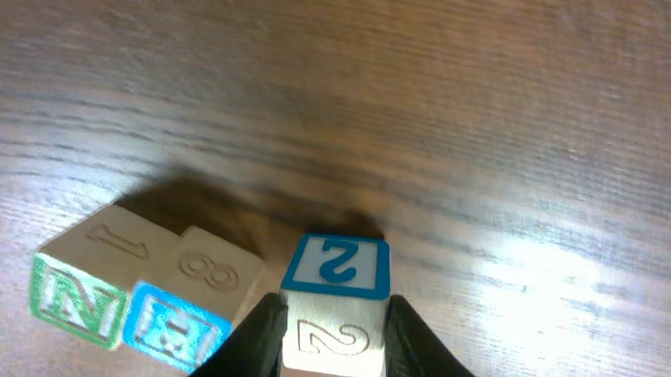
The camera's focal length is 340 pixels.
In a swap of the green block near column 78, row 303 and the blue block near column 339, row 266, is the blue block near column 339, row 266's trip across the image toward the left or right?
left

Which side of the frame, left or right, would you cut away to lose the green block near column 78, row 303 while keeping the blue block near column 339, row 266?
left

